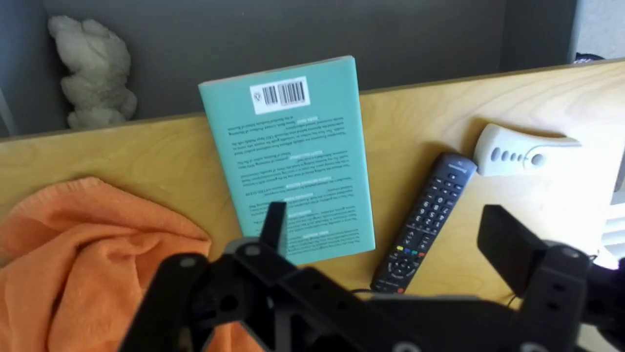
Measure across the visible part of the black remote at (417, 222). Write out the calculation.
Physical size ≈ 4.8 cm
Opposite edges: (407, 216), (438, 234)
Size in the image = sqrt((438 - 407)^2 + (234 - 216)^2) = 36 px
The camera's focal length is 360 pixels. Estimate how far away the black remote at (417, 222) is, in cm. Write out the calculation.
Distance from the camera = focal length * physical size / size in the image = 360 * 4.8 / 36 = 48.0 cm
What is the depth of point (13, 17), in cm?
46.3
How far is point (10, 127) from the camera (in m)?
0.44
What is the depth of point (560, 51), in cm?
49.2
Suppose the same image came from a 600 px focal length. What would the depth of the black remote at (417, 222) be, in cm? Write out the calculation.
Distance from the camera = focal length * physical size / size in the image = 600 * 4.8 / 36 = 80.0 cm
